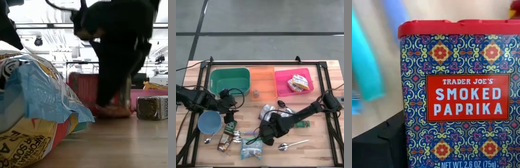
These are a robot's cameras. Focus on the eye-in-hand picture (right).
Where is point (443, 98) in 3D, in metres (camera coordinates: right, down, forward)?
(0.003, 0.006, 0.064)

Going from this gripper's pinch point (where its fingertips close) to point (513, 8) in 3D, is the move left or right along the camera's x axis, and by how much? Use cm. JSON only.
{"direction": "right", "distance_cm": 4.8}

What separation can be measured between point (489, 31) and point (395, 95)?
0.103 m

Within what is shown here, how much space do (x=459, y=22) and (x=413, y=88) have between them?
0.109 ft

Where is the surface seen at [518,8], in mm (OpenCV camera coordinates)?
(73, -67, 125)

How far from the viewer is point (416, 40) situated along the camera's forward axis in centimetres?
6.3

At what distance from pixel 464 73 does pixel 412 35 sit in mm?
27

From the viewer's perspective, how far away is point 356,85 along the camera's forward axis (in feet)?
0.419

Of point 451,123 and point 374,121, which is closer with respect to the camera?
point 451,123

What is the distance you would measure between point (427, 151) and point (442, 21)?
55mm

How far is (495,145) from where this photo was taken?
0.208 feet

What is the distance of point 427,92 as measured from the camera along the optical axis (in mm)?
65

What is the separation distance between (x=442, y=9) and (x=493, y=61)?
0.096 m

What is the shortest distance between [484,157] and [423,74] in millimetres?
45

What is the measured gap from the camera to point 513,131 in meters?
0.062

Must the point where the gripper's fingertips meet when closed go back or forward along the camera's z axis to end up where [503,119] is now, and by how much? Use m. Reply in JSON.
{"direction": "back", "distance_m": 0.045}

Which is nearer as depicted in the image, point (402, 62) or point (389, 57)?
point (402, 62)

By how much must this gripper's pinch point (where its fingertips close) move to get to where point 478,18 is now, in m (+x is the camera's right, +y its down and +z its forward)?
(0.016, -0.079, 0.029)

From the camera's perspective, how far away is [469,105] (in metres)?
0.063

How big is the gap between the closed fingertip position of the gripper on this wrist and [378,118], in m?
0.081

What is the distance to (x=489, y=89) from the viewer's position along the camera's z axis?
62 millimetres

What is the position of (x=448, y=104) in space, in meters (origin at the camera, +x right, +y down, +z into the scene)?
(0.005, 0.009, 0.064)

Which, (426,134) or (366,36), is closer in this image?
(426,134)

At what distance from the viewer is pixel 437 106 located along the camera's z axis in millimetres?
65

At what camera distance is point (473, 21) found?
6.0 centimetres
